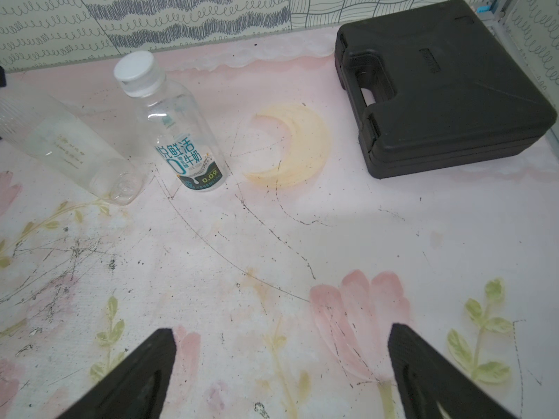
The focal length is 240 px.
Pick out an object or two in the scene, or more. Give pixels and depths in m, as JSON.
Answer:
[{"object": "white cap", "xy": [133, 65], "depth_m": 0.211}, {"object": "blue-white label", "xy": [188, 160], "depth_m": 0.273}]

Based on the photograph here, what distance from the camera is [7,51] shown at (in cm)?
56.0

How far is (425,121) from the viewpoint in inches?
10.29

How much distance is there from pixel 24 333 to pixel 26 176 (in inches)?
10.47

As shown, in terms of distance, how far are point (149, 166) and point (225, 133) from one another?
5.25 inches

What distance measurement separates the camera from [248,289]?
0.922ft

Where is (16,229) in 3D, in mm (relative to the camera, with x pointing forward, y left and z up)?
(368, 414, -29)

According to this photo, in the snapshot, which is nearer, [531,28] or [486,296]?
[486,296]

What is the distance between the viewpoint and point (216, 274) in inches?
11.57

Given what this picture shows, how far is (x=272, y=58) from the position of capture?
446mm

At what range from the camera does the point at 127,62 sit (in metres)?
0.214

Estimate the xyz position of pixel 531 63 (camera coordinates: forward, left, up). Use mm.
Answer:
(404, -438, 238)

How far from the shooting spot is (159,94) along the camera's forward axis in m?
0.224

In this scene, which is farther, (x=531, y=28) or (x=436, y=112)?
(x=531, y=28)

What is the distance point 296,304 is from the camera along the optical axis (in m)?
0.267

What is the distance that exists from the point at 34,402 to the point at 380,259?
1.370ft

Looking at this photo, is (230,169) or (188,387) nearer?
(188,387)

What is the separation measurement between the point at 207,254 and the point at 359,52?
33.3 centimetres
